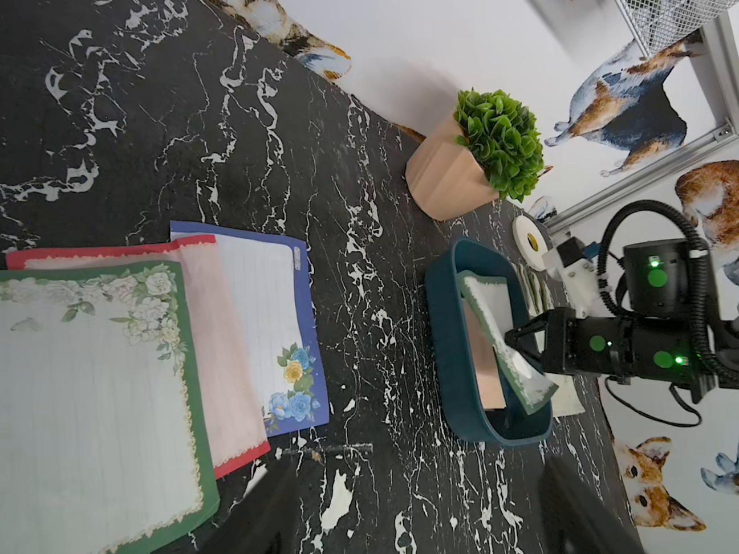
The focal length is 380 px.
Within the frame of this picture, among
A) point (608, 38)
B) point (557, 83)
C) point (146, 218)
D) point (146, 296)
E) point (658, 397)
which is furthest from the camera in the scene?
point (658, 397)

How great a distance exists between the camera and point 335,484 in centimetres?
33.5

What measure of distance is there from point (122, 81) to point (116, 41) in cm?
3.9

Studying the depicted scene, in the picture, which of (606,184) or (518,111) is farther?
(606,184)

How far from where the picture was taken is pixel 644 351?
1.077ft

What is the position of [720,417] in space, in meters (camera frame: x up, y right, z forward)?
(-0.236, 0.626, 0.609)

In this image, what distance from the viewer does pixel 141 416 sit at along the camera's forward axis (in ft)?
0.864

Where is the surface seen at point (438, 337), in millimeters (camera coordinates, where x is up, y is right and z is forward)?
(-67, 85, 456)

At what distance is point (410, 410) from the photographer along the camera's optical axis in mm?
413

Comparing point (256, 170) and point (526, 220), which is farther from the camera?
point (526, 220)

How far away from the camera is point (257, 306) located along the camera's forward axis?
34.4 centimetres

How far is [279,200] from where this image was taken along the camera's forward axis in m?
0.404

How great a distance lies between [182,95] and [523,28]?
1.449ft

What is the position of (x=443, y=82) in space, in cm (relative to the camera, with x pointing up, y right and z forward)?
(28.5, 11.8, 57.5)

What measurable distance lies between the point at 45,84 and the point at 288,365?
26.4 centimetres

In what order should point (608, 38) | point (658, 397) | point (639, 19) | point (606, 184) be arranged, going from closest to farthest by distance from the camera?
point (639, 19) < point (608, 38) < point (658, 397) < point (606, 184)

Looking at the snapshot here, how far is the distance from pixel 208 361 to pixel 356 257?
0.630 feet

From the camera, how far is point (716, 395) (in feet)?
2.030

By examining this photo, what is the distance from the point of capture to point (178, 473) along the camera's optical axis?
262mm

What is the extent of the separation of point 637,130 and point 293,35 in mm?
642

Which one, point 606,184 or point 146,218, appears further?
point 606,184

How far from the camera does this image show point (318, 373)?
1.164 ft

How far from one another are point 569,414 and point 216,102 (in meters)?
0.671
